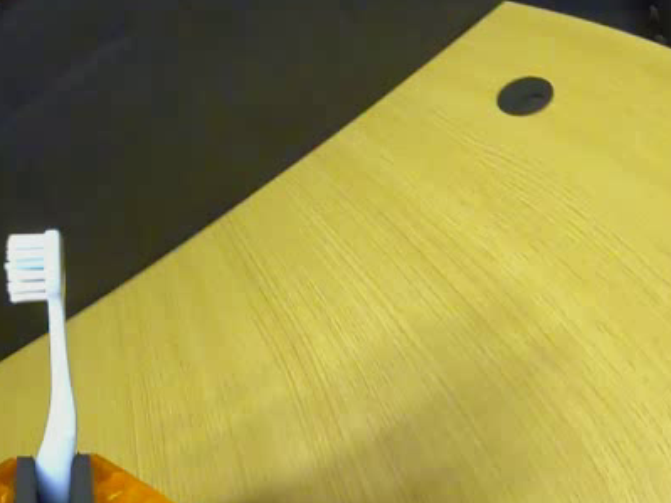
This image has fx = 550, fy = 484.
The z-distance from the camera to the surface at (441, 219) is 39.2 centimeters.
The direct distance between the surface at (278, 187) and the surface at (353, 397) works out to 25.3 centimeters.
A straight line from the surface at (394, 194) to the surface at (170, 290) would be 22.3 centimeters long.
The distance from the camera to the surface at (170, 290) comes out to 47.8 centimeters.
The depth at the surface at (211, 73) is 40.5 centimeters.
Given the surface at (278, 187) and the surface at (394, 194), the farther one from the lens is the surface at (278, 187).
